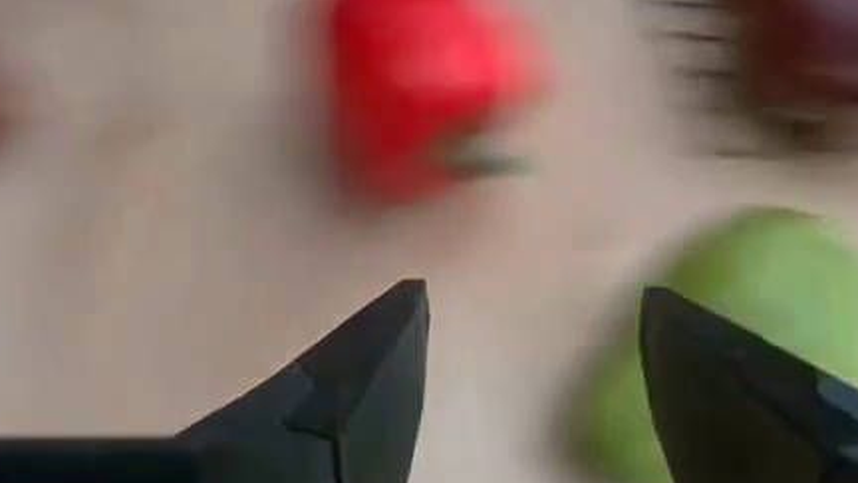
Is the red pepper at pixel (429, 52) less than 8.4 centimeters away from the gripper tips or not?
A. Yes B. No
B. No

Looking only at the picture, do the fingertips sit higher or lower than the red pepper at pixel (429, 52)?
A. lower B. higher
A. lower

